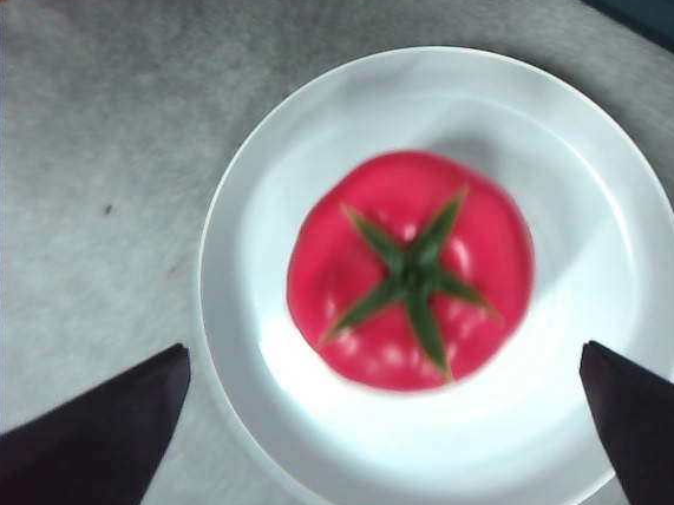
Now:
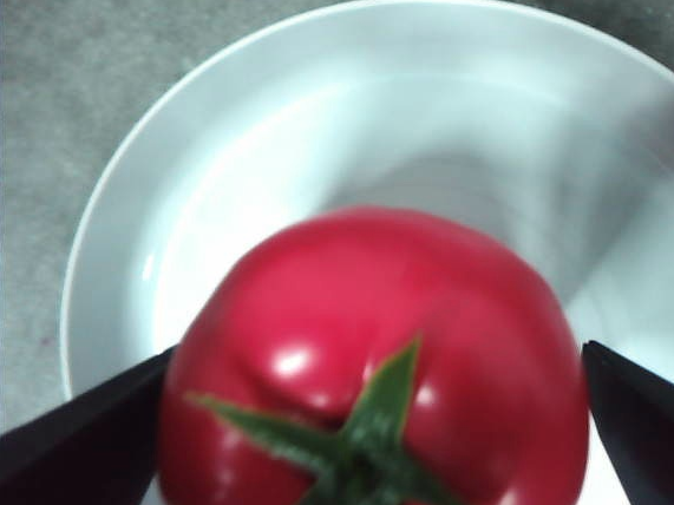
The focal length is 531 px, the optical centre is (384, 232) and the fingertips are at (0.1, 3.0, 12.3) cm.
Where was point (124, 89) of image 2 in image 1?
[248, 102]
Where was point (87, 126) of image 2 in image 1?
[221, 125]
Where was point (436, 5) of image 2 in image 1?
[451, 53]
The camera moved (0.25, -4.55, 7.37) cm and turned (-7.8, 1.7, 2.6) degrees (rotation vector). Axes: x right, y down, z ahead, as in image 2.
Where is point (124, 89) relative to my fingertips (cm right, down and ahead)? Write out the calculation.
Same point in image 1: (248, 102)
Lens distortion: small
With the camera's turn undone = (248, 102) rotated by (7.8, -1.7, -2.6) degrees = (217, 28)
Shift in x = 217 − 124 = 93 px
Pixels from centre = 217 − 384 = -167 px
Depth = (focal length × move right − pixels from centre × move ahead) / shift = (531 × 0.25 − (-167) × 7.37) / 93 = (132.75 − (-1230.79)) / 93 = 1363.54 / 93 = 14.7 cm
Right of the camera = (x − centre x) × depth / focal length = (124 − 384) × 14.7 / 531 = -7.2 cm
Down from the camera = (y − centre y) × depth / focal length = (89 − 232) × 14.7 / 531 = -4.0 cm
Offset = (right, down, depth) − fingertips = (-7.2, -4.0, 14.7) − (0.1, 3.0, 12.3) = (-7.3, -7.0, 2.4) cm
Between the fingers? no
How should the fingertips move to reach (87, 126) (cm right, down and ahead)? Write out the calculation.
Same point in image 1: (221, 125)
Lens distortion: small
With the camera's turn undone = (221, 125) rotated by (7.8, -1.7, -2.6) degrees = (191, 54)
Shift in x = 191 − 87 = 104 px
Pixels from centre = 191 − 384 = -193 px
Depth = (focal length × move right − pixels from centre × move ahead) / shift = (531 × 0.25 − (-193) × 7.37) / 104 = (132.75 − (-1422.41)) / 104 = 1555.16 / 104 = 15.0 cm
Right of the camera = (x − centre x) × depth / focal length = (87 − 384) × 15.0 / 531 = -8.4 cm
Down from the camera = (y − centre y) × depth / focal length = (126 − 232) × 15.0 / 531 = -3.0 cm
Offset = (right, down, depth) − fingertips = (-8.4, -3.0, 15.0) − (0.1, 3.0, 12.3) = (-8.5, -6.0, 2.7) cm
Between the fingers? no
